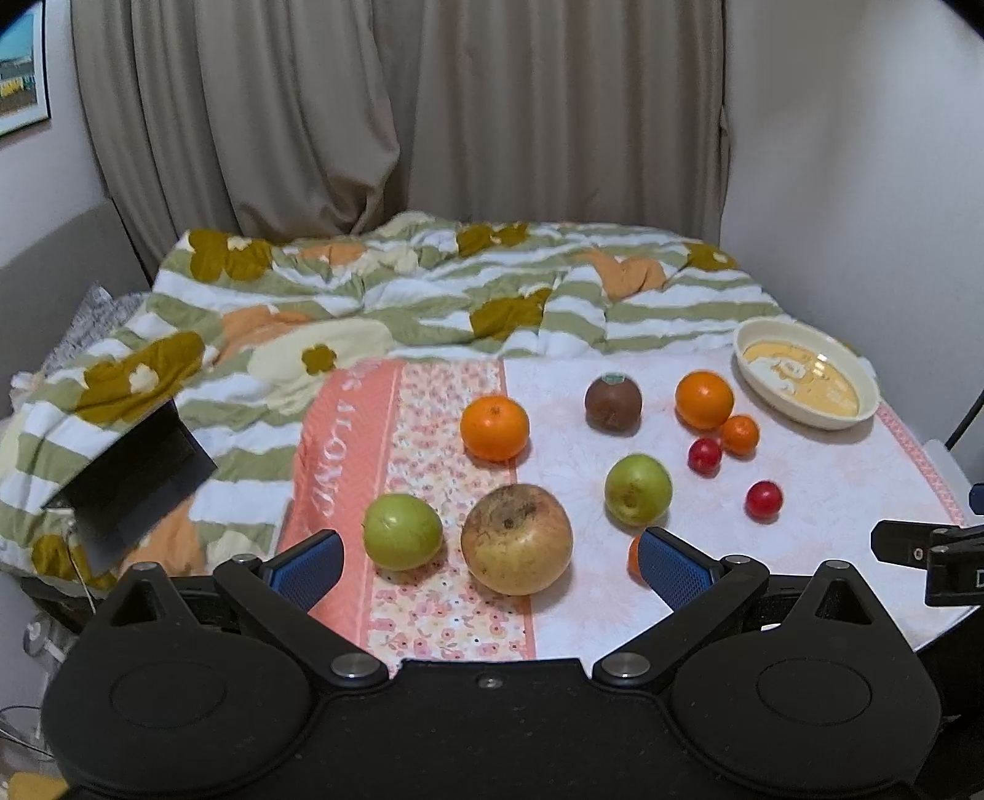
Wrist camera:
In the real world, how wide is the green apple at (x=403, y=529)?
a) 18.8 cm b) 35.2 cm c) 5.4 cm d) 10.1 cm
c
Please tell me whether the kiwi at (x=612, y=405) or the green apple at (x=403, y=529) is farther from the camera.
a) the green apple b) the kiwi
b
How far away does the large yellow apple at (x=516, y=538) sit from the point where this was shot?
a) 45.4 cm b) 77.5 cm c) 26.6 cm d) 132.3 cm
c
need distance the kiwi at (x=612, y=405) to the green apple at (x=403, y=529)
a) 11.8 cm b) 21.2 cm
b
